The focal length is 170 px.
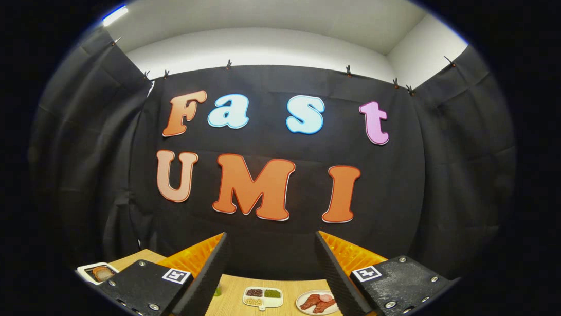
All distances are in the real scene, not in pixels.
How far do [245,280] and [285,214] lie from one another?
0.43 m

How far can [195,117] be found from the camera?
852mm

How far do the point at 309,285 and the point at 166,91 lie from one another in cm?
161.5

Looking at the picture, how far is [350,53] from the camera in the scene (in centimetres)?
119.1

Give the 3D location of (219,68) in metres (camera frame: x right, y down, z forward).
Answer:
(-0.403, -0.706, 0.940)

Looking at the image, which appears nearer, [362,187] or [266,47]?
[362,187]

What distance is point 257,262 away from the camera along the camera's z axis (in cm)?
66.1

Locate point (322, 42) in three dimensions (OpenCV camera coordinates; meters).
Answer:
(0.407, -1.248, 1.198)

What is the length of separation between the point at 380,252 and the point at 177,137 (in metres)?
1.35

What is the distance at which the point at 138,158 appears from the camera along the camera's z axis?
0.83m

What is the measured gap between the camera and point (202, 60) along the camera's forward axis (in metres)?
1.10

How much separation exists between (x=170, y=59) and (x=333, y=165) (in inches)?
72.22

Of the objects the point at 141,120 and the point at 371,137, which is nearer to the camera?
the point at 371,137

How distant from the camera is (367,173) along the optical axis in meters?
0.73

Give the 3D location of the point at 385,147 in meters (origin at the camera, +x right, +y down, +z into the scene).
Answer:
(0.546, -0.065, 0.752)

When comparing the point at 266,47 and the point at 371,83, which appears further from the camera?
the point at 266,47

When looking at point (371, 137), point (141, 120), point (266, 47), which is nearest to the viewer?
point (371, 137)

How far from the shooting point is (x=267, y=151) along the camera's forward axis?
2.520 ft

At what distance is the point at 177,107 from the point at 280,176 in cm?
80.9

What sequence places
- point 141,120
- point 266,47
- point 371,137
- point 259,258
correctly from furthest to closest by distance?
1. point 266,47
2. point 141,120
3. point 371,137
4. point 259,258

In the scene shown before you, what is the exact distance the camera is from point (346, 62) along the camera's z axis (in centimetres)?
113.7

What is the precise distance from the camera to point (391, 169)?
727 millimetres

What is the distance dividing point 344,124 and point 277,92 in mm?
399
